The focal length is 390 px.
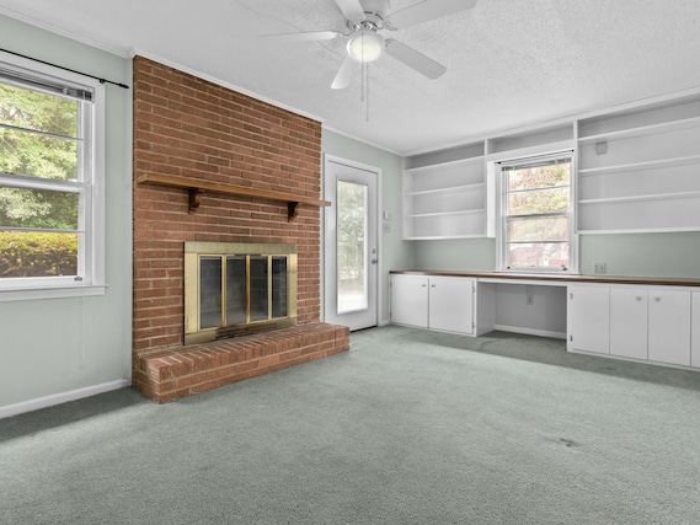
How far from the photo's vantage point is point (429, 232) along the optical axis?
5.77 meters

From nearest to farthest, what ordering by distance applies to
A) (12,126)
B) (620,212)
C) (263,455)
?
(263,455), (12,126), (620,212)

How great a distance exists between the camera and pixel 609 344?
3.75 m

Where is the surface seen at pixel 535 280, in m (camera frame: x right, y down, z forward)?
(2.06, 0.20, 4.23)

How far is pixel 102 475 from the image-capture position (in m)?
1.81

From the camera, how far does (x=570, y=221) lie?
4553 mm

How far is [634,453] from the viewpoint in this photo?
6.40 feet

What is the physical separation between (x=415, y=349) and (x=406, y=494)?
2.56 metres

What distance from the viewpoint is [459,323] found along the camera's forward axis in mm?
4881

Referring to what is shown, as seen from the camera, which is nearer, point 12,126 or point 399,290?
point 12,126

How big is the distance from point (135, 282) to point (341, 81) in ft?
7.05

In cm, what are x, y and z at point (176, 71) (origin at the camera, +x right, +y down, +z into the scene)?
(-142, -156, 320)

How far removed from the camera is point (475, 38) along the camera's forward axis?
2729mm

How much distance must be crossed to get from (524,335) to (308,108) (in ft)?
12.4

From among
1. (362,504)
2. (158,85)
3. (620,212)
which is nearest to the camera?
(362,504)

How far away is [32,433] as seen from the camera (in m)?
2.25

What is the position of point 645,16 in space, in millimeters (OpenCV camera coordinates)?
(1890, -1574, 2436)

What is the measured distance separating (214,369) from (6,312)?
132 cm

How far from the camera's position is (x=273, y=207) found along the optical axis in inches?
157

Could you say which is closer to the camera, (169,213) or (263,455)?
(263,455)

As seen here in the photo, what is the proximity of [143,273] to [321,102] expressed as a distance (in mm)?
2335

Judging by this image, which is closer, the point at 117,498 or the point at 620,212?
the point at 117,498

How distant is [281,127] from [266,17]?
5.05ft
